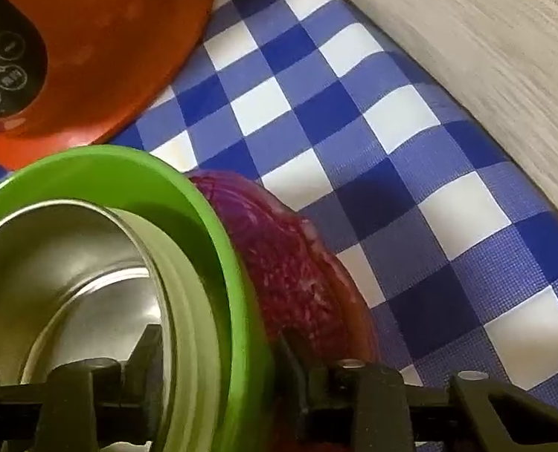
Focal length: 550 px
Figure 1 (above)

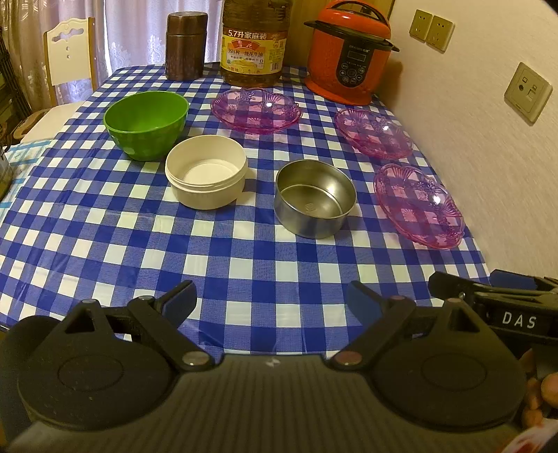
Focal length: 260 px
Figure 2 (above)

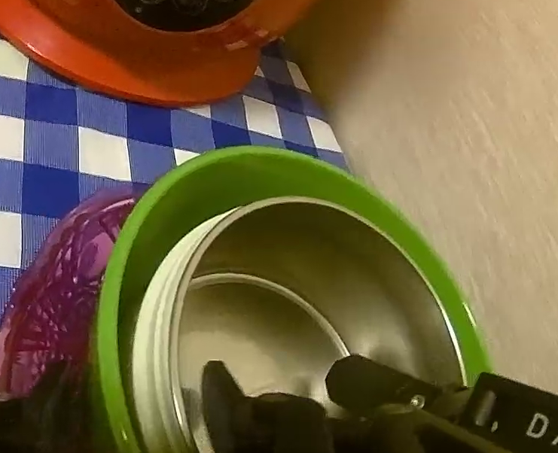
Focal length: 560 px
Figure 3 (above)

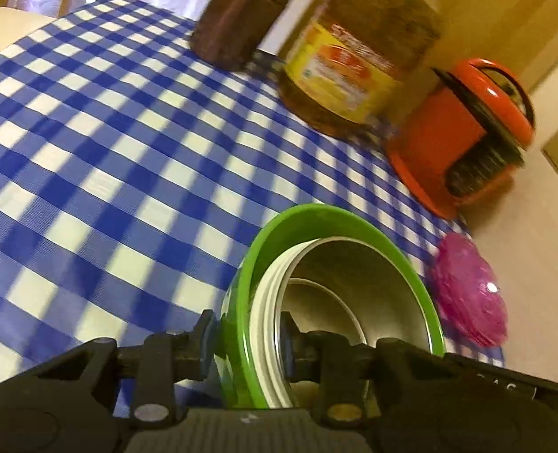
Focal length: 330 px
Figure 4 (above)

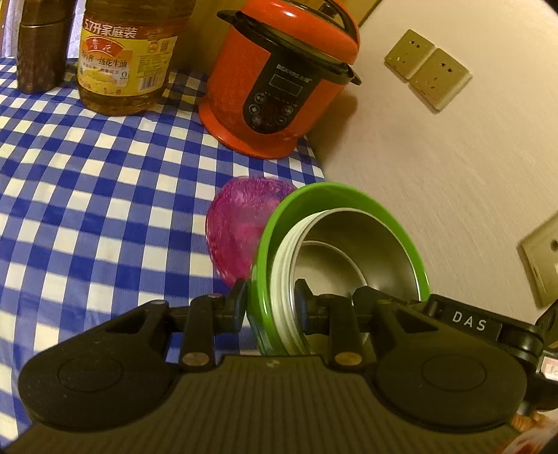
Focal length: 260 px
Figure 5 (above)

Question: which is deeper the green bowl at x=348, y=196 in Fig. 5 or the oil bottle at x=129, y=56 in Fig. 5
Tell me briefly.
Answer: It would be the oil bottle.

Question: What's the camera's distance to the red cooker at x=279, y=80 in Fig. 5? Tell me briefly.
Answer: Estimated at 31.4 cm.

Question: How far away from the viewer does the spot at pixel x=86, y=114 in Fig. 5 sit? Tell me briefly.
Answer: Somewhere near 31.3 cm.

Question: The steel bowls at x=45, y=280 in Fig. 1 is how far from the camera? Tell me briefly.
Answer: Roughly 17.2 cm.

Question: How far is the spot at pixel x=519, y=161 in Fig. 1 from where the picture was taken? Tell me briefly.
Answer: 20.6 cm.

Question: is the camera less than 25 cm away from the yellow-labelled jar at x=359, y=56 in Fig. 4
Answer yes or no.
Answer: No

